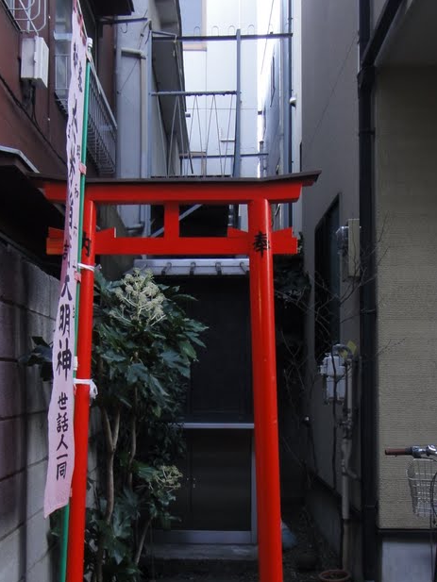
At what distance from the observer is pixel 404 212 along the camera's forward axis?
221 inches

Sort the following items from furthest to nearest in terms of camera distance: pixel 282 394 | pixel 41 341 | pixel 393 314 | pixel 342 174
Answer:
pixel 282 394 > pixel 342 174 > pixel 393 314 > pixel 41 341

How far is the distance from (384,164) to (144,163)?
4811 mm

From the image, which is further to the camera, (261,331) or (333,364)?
(333,364)

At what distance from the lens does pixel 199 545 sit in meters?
7.21

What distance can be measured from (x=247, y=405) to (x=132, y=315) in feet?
10.8

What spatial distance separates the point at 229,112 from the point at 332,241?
603cm

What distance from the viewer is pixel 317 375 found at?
802 centimetres

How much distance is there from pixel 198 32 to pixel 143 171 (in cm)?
1087

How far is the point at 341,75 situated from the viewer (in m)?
7.11

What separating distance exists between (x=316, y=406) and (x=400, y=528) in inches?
114

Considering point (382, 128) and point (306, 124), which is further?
point (306, 124)

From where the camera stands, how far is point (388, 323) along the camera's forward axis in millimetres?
5503

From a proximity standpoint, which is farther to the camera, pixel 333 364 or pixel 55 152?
pixel 55 152

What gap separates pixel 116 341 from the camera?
13.9 feet

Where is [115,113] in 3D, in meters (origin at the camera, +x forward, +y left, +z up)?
(10.36, 1.52, 2.58)

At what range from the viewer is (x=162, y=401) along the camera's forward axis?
4640mm

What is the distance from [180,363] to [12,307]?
1.58 meters

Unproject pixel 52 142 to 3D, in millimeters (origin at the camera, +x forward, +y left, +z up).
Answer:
(6969, 1660, 1468)

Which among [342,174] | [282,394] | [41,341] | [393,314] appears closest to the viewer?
[41,341]

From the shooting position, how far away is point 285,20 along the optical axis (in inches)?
516

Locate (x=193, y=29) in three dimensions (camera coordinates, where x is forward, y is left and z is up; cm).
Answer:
(1929, 69, 696)

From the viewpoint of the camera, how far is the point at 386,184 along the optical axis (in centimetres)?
565
